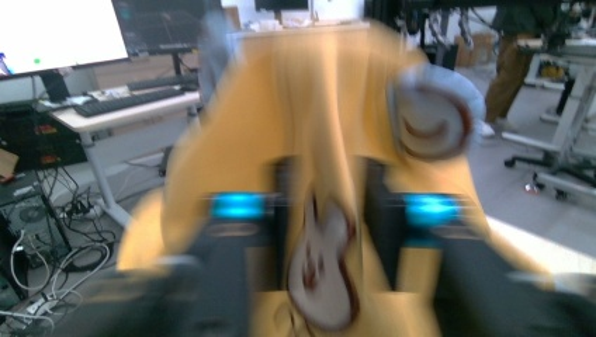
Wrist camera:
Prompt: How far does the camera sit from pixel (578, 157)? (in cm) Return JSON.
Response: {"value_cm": 203.8}

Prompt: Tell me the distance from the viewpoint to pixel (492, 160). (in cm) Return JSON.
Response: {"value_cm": 228.8}

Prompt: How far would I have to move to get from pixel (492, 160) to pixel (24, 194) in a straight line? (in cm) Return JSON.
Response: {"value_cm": 281.9}

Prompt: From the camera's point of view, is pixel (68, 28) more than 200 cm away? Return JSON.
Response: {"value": false}

